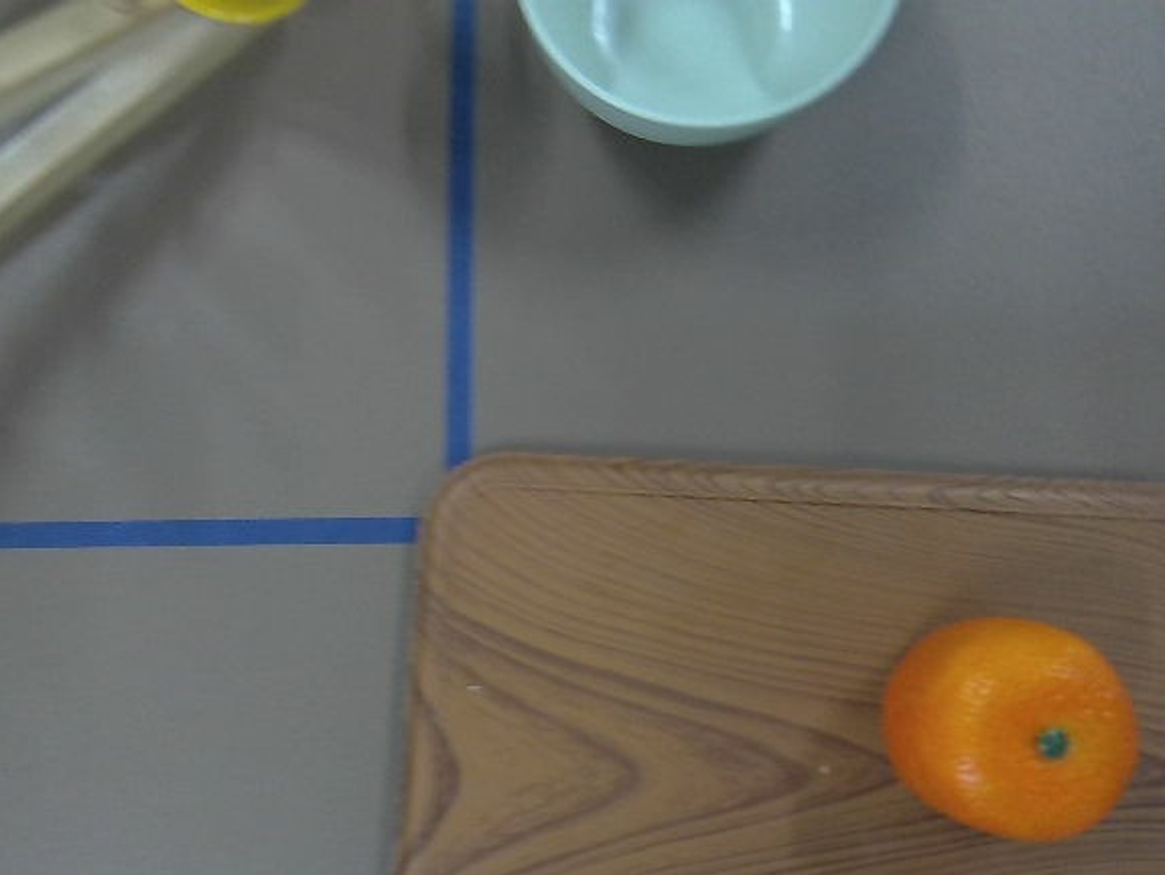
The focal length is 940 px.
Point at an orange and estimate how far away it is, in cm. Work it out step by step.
Position in the image: (1009, 729)
Edge pixels: (1010, 620), (1010, 837)
Apparent span = 837 - 620 = 217 px
Real span ~ 6.8 cm
Depth = focal length * real span / apparent span = 940 * 6.8 / 217 = 29.5 cm
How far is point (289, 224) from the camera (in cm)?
37.3
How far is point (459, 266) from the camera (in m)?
0.370
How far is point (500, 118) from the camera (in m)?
0.375
